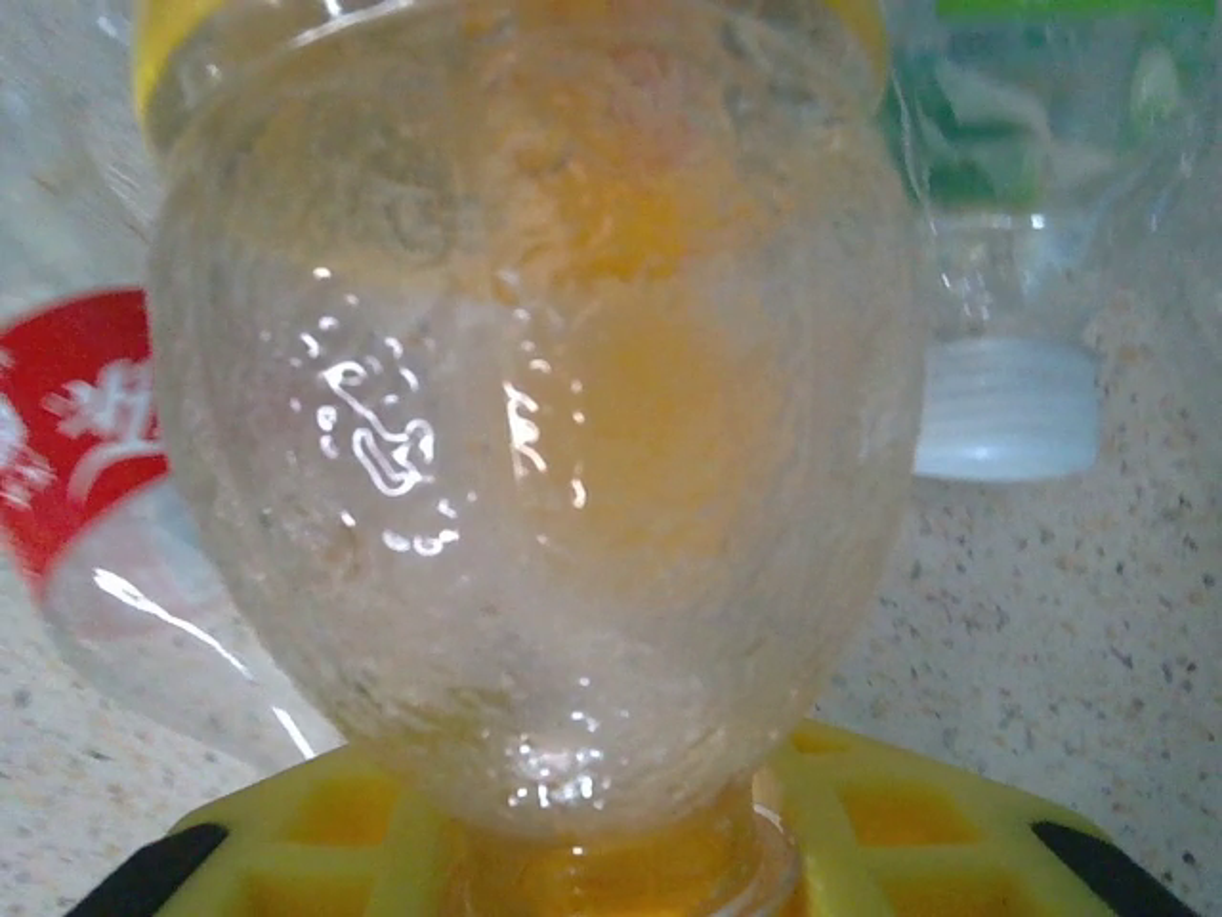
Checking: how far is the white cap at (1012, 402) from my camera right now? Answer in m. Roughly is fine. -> The white cap at (1012, 402) sits about 0.12 metres away.
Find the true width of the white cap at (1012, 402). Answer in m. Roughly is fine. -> 0.03 metres or so.
